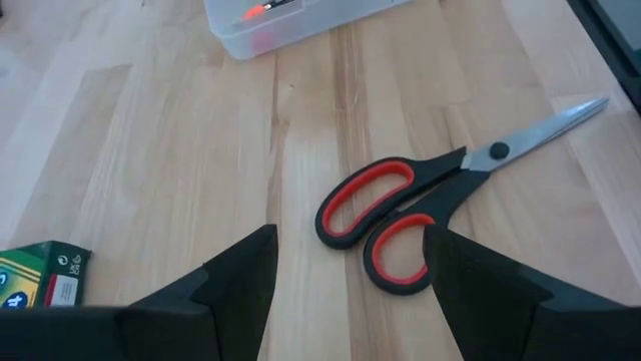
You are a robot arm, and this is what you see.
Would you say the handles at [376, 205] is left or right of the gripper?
right
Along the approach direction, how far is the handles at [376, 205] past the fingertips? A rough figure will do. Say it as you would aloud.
seven centimetres
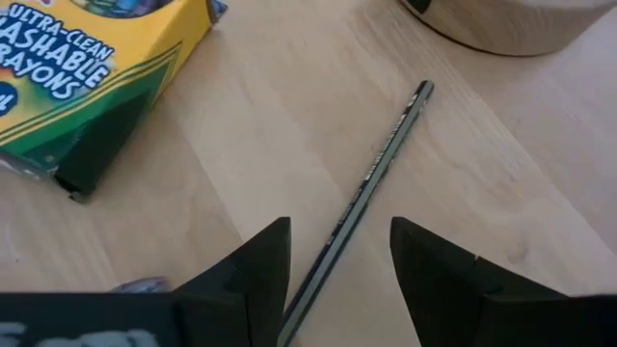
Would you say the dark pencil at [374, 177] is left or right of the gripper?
right
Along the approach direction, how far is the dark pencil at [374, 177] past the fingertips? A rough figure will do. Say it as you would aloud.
four centimetres
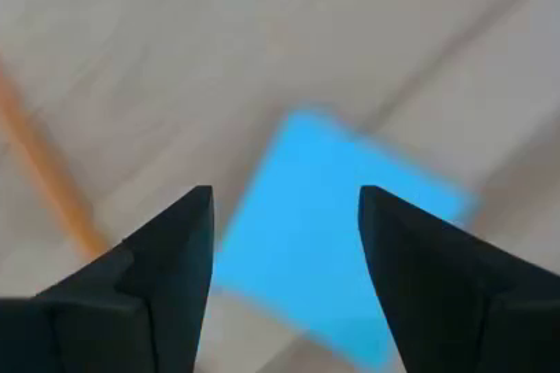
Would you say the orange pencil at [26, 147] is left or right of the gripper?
left
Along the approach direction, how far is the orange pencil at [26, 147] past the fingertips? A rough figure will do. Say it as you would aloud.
seven centimetres
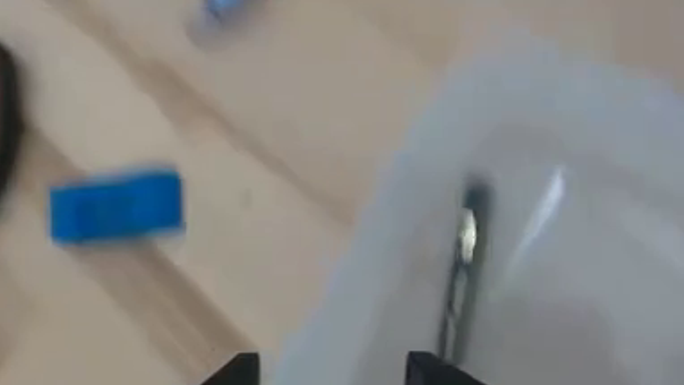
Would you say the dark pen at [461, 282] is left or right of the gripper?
right
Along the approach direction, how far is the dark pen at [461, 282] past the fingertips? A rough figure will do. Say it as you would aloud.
five centimetres
